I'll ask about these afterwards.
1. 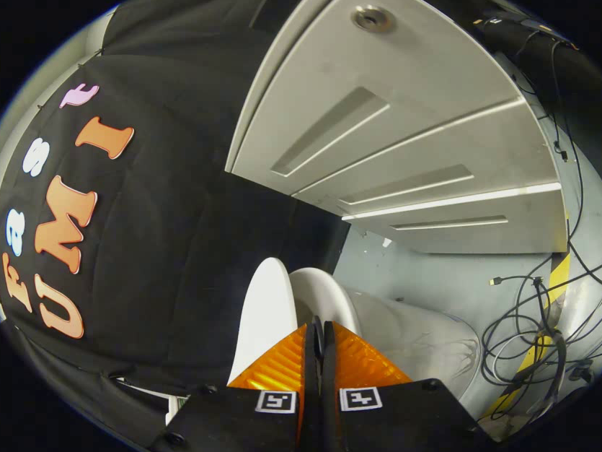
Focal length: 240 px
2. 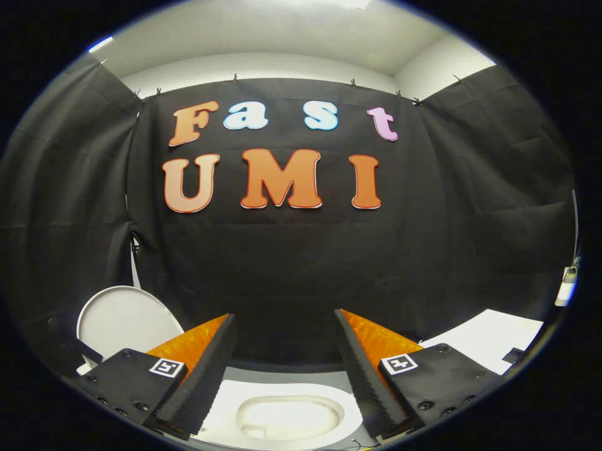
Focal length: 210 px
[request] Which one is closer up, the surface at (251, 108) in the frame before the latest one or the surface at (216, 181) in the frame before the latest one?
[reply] The surface at (251, 108) in the frame before the latest one is closest.
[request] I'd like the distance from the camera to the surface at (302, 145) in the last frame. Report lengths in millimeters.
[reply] Close to 1027 mm.
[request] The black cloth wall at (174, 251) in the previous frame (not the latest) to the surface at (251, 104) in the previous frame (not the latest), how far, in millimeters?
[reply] It's about 898 mm.
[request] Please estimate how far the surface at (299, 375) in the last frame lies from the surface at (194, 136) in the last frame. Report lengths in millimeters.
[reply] About 1874 mm, straight-line.
